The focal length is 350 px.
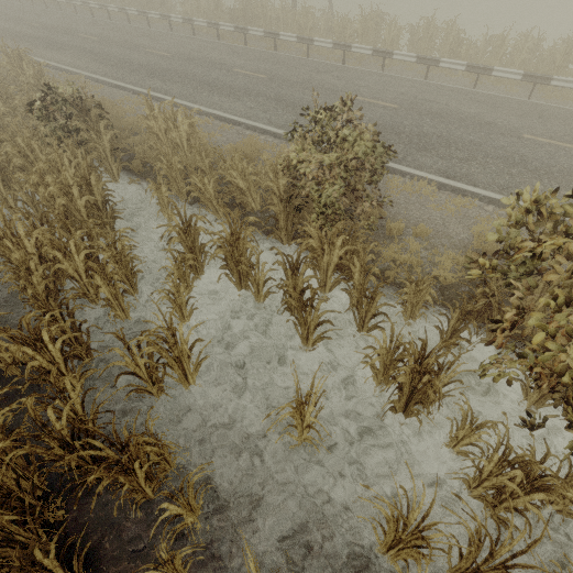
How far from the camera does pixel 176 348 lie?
196 inches

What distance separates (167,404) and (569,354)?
533 centimetres

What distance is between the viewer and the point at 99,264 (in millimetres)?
6808

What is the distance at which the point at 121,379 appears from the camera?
19.3 feet

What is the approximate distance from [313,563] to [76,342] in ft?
14.9

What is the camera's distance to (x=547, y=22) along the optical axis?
82.9 feet

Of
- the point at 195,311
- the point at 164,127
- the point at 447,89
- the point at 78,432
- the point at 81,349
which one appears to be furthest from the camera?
the point at 447,89

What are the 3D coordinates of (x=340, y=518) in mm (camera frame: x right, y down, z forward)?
(693, 2947, 4385)

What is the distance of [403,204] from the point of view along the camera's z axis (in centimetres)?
854

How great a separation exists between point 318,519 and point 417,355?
2.42m

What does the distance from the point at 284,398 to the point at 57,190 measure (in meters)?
5.72

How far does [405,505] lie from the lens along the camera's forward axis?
4457mm

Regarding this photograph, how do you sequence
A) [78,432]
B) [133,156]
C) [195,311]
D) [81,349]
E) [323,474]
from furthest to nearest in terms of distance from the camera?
[133,156], [195,311], [81,349], [323,474], [78,432]

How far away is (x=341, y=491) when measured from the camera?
182 inches

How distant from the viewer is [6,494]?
4.11m

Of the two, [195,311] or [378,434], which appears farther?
[195,311]

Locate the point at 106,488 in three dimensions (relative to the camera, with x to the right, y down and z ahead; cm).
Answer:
(-235, 266, 472)

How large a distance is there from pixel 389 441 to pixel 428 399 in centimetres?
84

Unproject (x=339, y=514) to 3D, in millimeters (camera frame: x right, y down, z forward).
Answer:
(685, 2914, 4421)

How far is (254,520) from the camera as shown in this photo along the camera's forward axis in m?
4.40

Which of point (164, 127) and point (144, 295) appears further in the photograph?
point (164, 127)

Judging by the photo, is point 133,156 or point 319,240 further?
point 133,156
